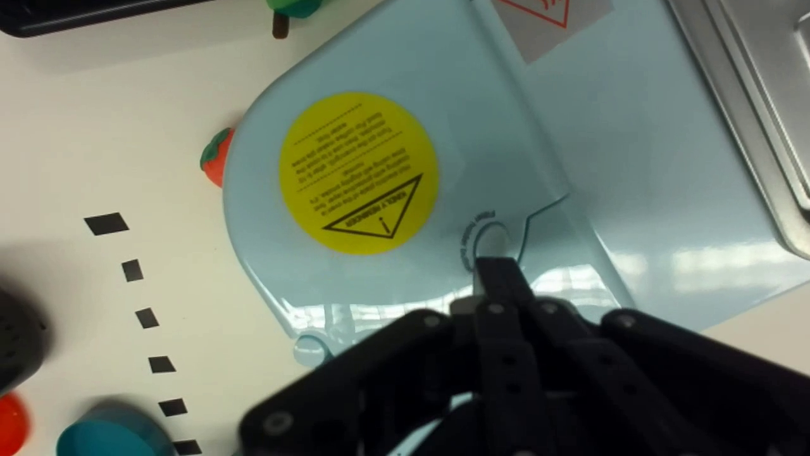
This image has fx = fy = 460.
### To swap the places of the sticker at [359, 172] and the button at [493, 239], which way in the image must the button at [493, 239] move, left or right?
left

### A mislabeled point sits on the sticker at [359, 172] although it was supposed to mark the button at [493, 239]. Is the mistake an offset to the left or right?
left

